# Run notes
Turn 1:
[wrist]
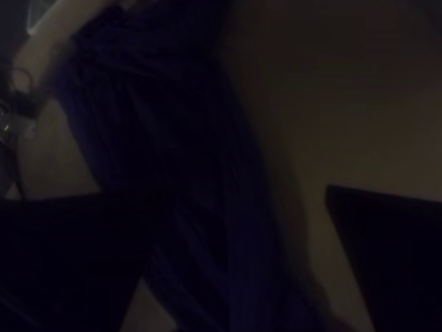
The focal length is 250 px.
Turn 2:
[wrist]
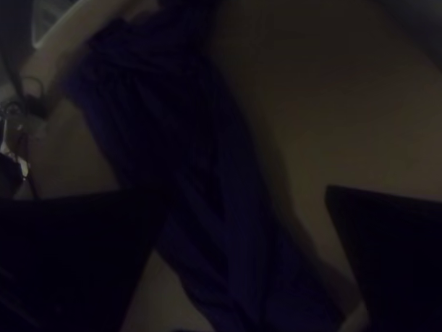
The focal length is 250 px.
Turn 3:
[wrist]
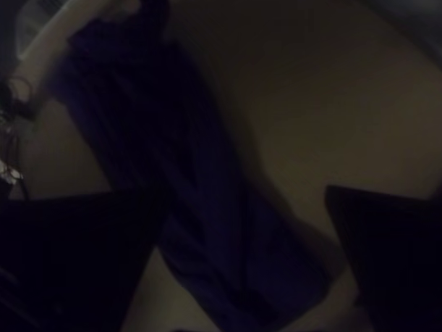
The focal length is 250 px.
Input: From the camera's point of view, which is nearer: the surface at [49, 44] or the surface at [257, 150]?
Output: The surface at [257, 150]
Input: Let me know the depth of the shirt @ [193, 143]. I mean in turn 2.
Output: 33.2 cm
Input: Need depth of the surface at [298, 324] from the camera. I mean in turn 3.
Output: 28.2 cm
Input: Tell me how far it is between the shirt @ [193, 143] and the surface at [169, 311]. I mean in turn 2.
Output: 26.3 cm
